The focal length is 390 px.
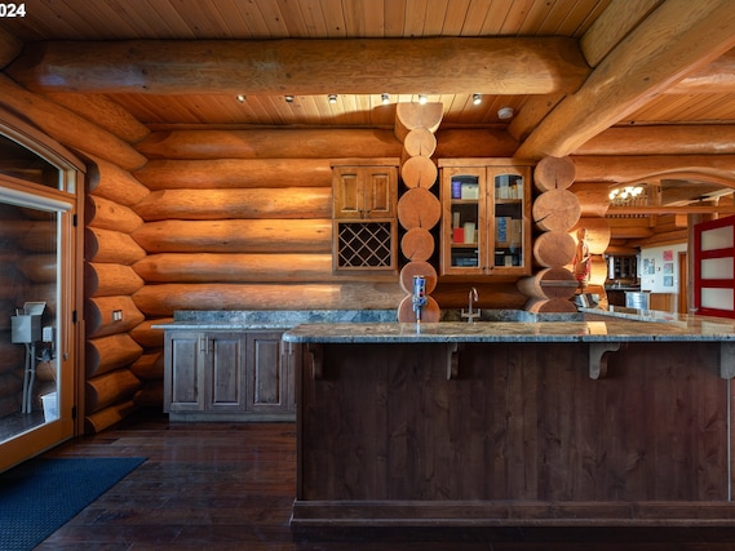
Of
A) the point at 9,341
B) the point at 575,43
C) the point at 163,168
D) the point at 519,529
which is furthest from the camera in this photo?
the point at 163,168

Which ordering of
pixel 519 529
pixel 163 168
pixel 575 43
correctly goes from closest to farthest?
pixel 519 529 → pixel 575 43 → pixel 163 168

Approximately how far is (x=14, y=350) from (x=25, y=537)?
174 cm

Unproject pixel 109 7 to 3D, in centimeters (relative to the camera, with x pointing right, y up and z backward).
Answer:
(-170, 177, -263)

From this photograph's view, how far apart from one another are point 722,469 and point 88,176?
5.59 m

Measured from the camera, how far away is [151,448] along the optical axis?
11.6 feet

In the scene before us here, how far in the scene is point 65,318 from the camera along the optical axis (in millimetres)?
3710

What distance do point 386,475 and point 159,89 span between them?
3.18m

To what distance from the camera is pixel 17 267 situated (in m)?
3.42

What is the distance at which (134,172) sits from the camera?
4.54 meters

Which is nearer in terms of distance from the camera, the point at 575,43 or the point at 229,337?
the point at 575,43

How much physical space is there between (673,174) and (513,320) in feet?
8.27

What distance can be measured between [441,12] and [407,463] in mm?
2933

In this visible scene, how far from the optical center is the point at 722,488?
2.33 meters

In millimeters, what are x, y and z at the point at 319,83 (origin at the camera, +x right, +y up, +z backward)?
(-350, 1418, -2902)

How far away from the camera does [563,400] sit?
2399 millimetres

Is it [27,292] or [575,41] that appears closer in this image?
[575,41]

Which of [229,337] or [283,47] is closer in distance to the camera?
[283,47]

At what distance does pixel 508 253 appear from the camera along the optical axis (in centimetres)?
402

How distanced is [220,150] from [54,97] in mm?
1465

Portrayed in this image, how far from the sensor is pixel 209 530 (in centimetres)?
236

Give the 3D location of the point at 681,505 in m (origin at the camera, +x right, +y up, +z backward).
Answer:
(1.91, -1.40, -2.33)

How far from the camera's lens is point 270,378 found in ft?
13.4
